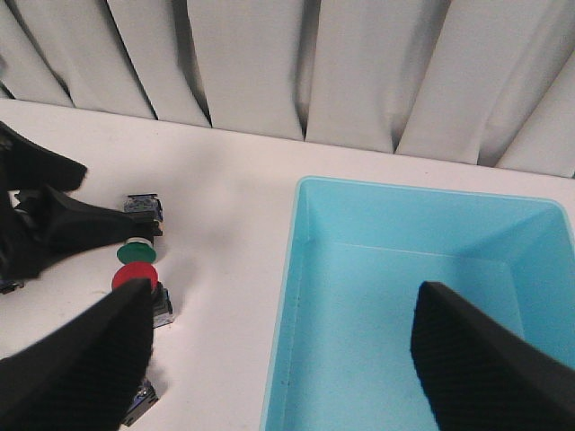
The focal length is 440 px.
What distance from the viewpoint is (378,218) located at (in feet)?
1.480

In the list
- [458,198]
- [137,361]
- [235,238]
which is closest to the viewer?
[137,361]

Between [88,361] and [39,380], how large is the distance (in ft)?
0.038

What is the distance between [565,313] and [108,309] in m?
0.390

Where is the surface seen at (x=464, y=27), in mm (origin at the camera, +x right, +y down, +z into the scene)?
(161, -159, 400)

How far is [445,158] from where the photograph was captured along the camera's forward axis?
0.563m

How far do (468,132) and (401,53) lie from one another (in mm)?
128

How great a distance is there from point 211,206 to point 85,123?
0.737 ft

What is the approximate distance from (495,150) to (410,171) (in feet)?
0.346

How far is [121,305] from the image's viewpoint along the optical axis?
94 millimetres

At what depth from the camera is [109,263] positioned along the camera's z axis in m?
0.480

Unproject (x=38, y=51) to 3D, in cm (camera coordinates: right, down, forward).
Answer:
(-30.9, -19.2, 56.0)

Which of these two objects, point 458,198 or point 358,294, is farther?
point 358,294

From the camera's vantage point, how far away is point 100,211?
361mm

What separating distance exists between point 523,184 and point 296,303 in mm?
326

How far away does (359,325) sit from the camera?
440 millimetres

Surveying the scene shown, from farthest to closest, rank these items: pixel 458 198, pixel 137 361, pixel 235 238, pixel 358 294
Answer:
pixel 235 238 > pixel 358 294 > pixel 458 198 > pixel 137 361

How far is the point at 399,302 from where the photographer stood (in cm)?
45.4

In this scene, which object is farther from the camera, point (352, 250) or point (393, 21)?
point (352, 250)

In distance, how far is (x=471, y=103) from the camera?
1.541 ft

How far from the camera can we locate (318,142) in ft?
1.921

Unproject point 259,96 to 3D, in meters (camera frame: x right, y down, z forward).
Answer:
(-0.030, -0.129, 0.526)

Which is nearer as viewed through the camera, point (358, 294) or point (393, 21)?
point (393, 21)
